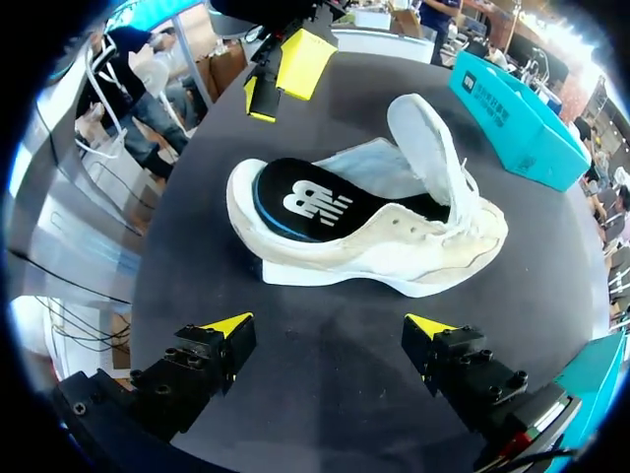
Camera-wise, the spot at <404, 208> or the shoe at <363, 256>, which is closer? spot at <404, 208>
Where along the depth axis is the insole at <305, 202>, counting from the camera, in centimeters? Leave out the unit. 14.7
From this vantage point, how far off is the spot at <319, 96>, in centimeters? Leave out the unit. 35.7
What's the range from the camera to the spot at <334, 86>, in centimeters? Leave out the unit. 37.7
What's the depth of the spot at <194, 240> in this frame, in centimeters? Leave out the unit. 23.6
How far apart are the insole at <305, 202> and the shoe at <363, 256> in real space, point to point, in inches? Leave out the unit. 2.2
